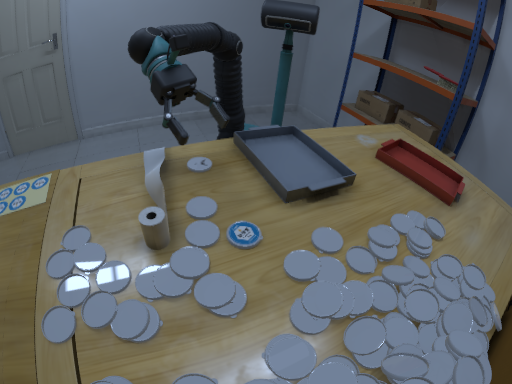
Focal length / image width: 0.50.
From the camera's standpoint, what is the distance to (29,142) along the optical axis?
1.797 m

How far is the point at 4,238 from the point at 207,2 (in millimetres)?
2407

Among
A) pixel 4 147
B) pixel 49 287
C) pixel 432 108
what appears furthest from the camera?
pixel 4 147

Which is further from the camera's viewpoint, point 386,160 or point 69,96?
point 69,96

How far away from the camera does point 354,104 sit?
6.194 ft

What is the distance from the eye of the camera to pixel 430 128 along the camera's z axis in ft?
4.192

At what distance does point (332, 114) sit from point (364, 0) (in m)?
1.343

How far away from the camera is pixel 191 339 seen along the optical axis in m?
0.255

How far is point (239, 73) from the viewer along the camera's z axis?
2.643 ft

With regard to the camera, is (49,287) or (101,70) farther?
(101,70)

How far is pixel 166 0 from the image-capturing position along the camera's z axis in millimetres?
1704

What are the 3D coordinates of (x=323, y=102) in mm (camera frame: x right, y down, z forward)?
(744, -986, 2633)

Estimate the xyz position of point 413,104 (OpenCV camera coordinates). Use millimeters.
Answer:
(1242, -690, 1670)

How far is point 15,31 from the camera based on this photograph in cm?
116.5

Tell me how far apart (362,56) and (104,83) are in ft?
7.125

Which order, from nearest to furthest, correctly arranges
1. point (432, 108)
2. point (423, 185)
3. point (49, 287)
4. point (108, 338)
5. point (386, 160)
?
point (108, 338)
point (49, 287)
point (423, 185)
point (386, 160)
point (432, 108)

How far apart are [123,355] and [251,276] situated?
19.7 cm

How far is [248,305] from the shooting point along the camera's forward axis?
30.0cm

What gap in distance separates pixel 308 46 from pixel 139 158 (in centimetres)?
274.7

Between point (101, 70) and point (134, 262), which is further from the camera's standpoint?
point (101, 70)

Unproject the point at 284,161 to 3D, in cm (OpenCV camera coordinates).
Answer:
(6.5, -7.0, 57.8)

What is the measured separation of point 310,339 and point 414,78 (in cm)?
154.7

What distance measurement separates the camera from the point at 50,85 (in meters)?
1.642
